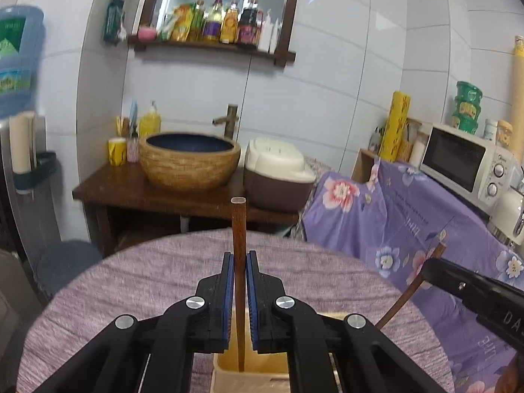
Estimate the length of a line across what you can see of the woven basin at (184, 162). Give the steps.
Physical size ≈ 33.9 cm
Opposite edges: (140, 161), (238, 161)
Size in the image = 238 − 140 = 98 px
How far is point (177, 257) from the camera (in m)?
0.47
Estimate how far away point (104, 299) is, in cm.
32.7
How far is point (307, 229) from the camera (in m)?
0.75
